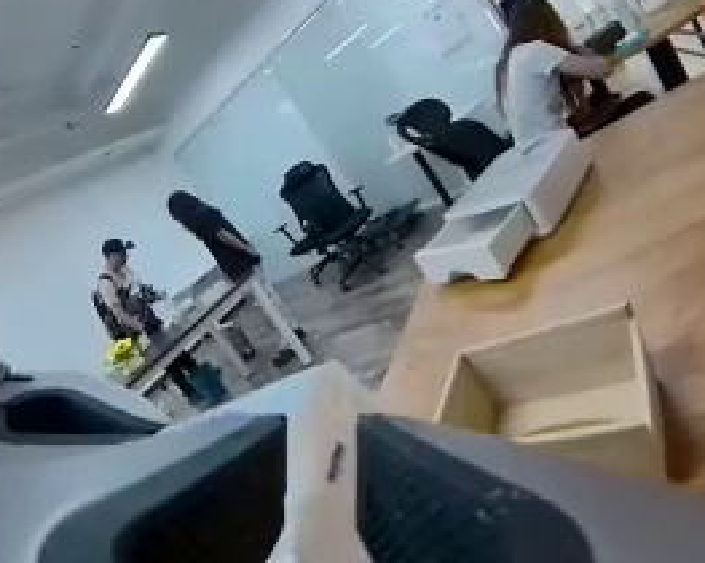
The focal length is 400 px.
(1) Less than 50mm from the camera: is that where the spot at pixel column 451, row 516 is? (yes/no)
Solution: No
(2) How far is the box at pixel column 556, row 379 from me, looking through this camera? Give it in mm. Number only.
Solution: 355
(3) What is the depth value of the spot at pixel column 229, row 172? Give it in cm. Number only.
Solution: 459.1
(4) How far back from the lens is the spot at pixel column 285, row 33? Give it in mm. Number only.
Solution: 3556
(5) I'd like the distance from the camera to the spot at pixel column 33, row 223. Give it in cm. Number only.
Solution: 356.6
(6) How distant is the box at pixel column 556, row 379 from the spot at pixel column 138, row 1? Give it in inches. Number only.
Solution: 178.9
